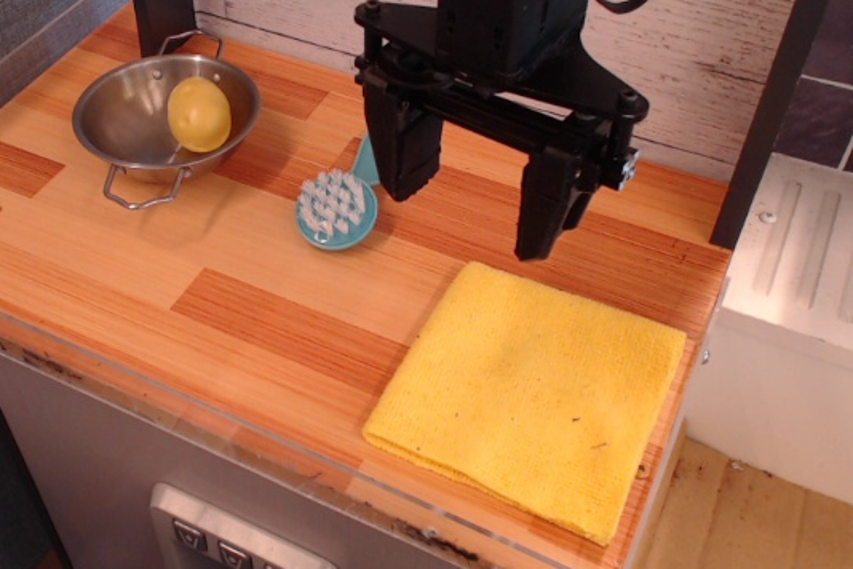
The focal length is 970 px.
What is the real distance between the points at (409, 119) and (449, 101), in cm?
1.9
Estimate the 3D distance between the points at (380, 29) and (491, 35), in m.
0.05
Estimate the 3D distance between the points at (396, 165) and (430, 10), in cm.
5.4
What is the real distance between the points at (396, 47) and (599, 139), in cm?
7.6
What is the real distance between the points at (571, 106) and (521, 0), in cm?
3.4
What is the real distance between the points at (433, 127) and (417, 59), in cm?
3.0
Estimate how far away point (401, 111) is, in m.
0.32
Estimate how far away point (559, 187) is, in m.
0.29
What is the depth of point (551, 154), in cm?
28.9
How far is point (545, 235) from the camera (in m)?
0.31
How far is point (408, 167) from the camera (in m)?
0.34
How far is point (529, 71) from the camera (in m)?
0.29
